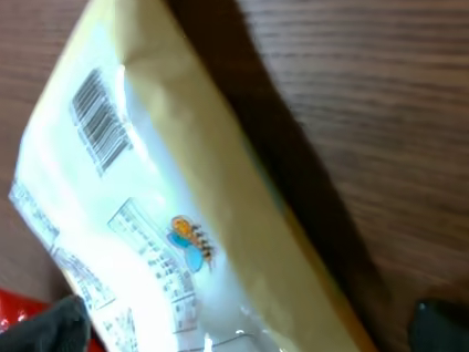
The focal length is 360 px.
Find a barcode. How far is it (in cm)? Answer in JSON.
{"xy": [100, 124], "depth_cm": 9.9}
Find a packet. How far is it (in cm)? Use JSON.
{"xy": [187, 206], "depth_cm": 9.0}
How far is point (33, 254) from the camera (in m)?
0.22
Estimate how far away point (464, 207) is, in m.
0.08
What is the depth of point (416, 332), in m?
0.09
